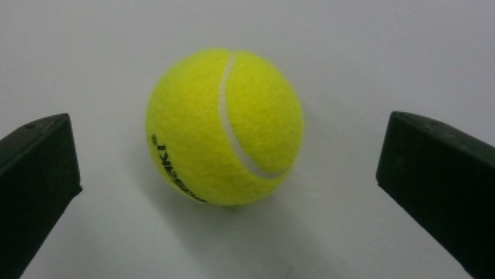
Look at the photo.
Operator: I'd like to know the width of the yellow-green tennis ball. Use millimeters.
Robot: Approximately 61 millimeters
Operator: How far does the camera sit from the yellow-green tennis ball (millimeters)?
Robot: Approximately 103 millimeters
